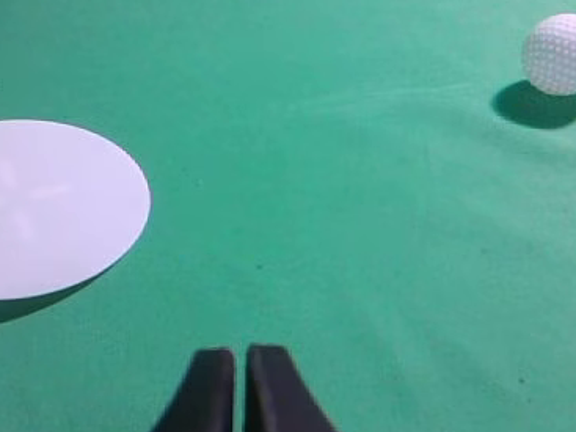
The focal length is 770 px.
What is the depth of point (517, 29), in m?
0.454
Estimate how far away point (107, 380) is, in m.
0.276
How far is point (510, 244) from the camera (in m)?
0.318
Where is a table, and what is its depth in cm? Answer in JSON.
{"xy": [355, 245], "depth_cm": 32.2}
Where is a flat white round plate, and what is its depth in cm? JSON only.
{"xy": [10, 209], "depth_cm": 34.0}
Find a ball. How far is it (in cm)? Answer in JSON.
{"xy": [565, 55], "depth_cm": 37.2}
